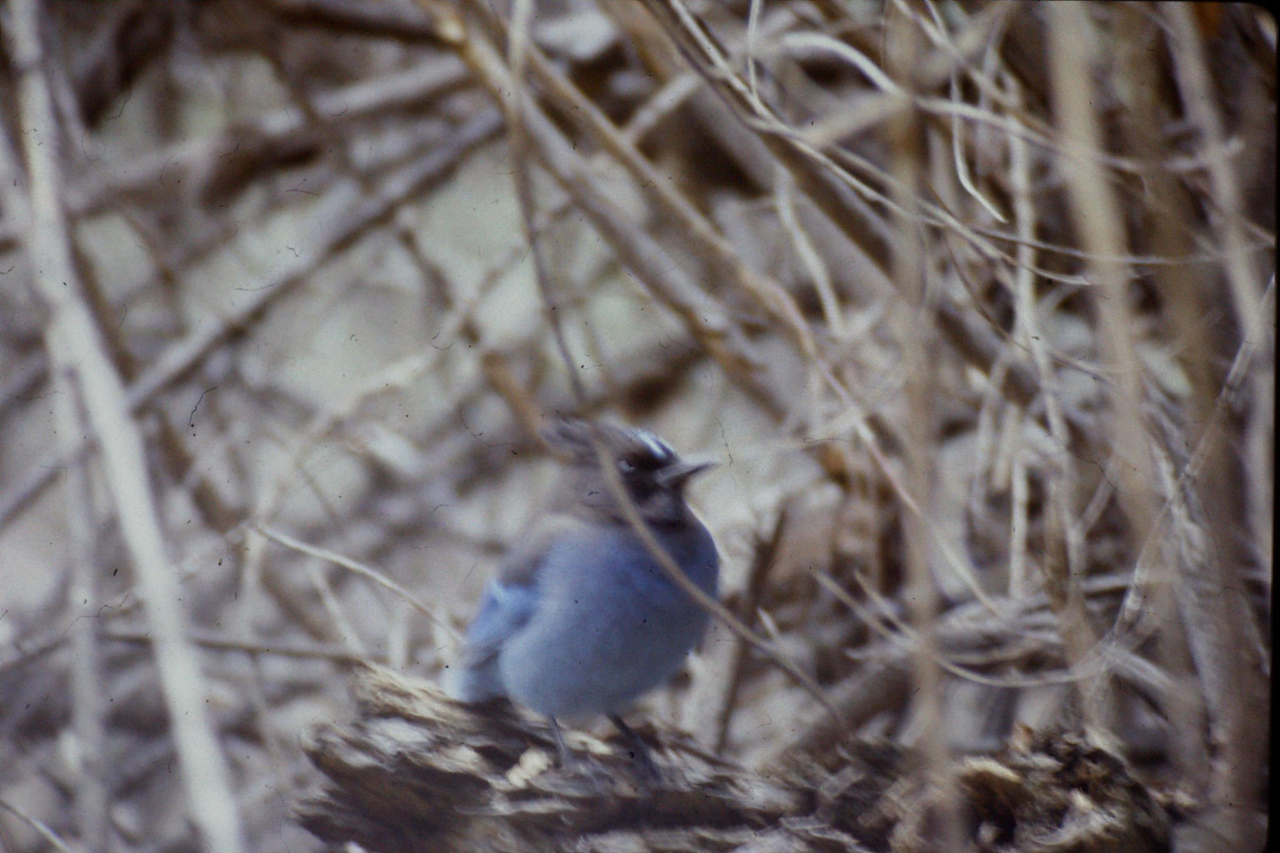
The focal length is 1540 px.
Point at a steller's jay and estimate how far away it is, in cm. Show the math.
Location: (594, 588)
Opposite edges: (535, 708), (660, 440)
Size in pixels = sqrt((660 - 535)^2 + (708 - 440)^2) = 296 px
True size ≈ 13.5 cm
Depth = focal length * true size / size in pixels = 1540 * 13.5 / 296 = 70.2 cm
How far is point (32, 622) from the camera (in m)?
0.737
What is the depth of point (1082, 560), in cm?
73.3
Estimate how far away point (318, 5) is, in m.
0.816
